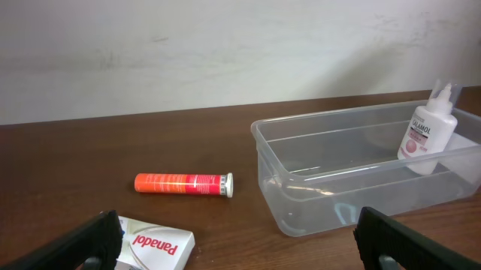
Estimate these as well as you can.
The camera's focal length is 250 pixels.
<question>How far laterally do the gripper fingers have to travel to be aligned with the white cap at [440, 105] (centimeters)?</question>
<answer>Roughly 29 centimeters to the right.</answer>
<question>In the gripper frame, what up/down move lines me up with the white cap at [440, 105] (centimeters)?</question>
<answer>The up/down move of the end effector in its own frame that lines it up with the white cap at [440, 105] is 4 centimeters down.</answer>
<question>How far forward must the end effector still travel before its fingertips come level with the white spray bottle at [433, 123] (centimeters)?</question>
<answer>Roughly 26 centimeters ahead of the tips.</answer>
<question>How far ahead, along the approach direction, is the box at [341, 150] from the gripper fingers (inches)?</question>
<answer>The box at [341, 150] is 11 inches ahead.</answer>
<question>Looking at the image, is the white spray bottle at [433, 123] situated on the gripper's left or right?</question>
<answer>Right, that's it.</answer>
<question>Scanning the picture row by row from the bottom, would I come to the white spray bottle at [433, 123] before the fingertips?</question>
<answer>No.</answer>
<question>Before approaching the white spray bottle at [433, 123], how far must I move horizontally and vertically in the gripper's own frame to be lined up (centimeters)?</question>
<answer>Go 28 centimeters to the right and 7 centimeters down.</answer>
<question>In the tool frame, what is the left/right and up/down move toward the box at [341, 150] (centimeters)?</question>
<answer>Aligning the claw with the box at [341, 150] in the tool frame takes 16 centimeters to the right and 12 centimeters down.</answer>
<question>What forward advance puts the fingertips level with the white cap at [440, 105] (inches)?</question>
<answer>10 inches along the approach axis.</answer>
